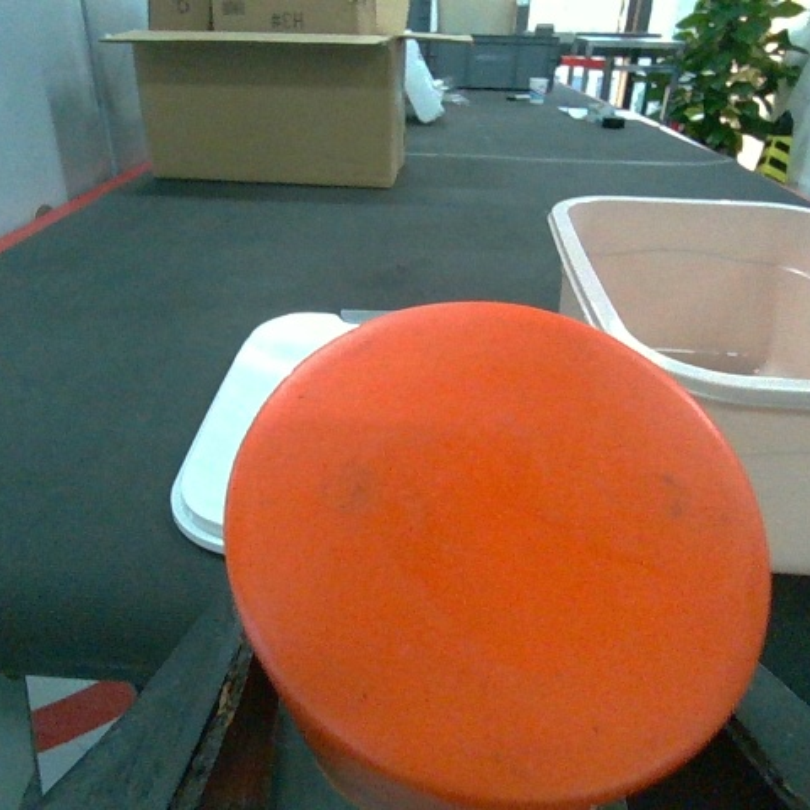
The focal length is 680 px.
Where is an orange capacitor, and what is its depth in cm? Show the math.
Pixel: (502, 566)
Edges: (226, 556), (768, 556)
Span in the image = 768 - 226 = 542 px
True span ~ 5.2 cm
Distance from the camera = focal length * true span / span in the image = 680 * 5.2 / 542 = 6.5 cm
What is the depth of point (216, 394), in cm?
59.1
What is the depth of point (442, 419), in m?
0.063
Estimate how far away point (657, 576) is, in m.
0.061
